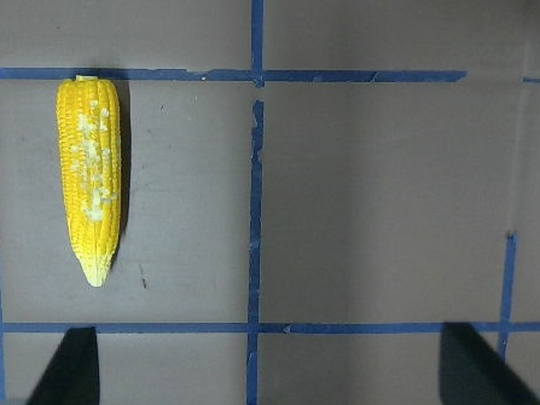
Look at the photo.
The corn at pixel (87, 99) is located 13 in from the end effector's fingertips.
